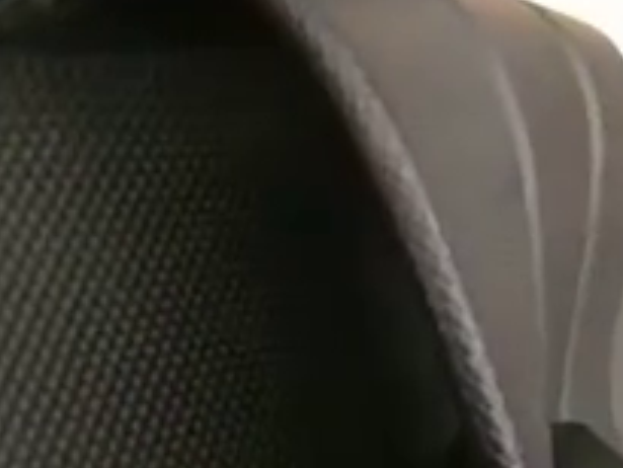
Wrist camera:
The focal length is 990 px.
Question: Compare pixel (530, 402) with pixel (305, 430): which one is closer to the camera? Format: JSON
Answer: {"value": "pixel (530, 402)"}

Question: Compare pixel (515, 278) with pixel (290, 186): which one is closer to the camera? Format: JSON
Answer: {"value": "pixel (515, 278)"}

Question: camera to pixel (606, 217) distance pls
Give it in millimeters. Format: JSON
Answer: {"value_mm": 139}

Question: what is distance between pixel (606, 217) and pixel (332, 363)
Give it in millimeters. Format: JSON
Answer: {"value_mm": 45}

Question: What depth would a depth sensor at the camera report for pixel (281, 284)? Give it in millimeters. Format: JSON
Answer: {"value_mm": 138}

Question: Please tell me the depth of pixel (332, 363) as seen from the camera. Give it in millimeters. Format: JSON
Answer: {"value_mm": 138}

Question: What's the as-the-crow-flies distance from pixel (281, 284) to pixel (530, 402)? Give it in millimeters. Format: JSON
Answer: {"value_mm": 58}

